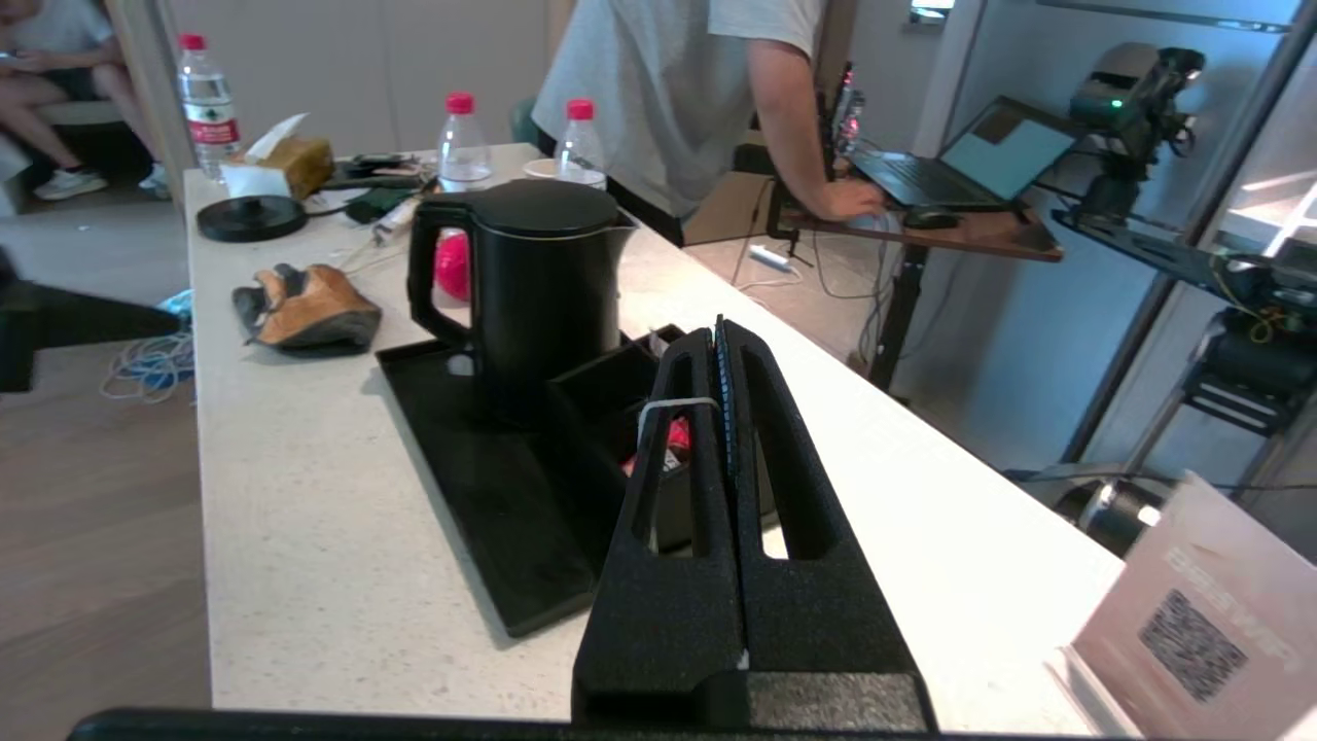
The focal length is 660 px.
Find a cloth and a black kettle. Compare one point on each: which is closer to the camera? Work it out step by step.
Cloth: pixel (651, 55), depth ≈ 112.1 cm
Black kettle: pixel (546, 227), depth ≈ 51.2 cm
Depths: 51.2 < 112.1
Closer to the camera: black kettle
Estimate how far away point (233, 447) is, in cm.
55.5
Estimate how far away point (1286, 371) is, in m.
0.993
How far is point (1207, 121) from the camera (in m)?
1.217
